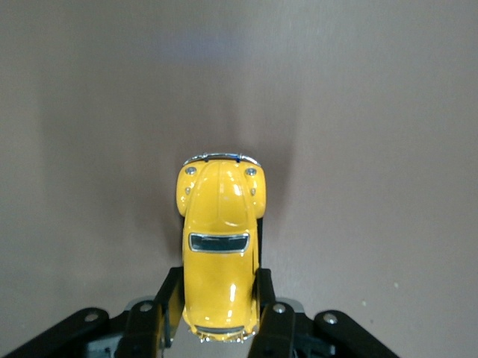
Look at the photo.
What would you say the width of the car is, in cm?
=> 4.0
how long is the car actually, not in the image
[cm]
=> 9.7
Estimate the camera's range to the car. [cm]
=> 13.8
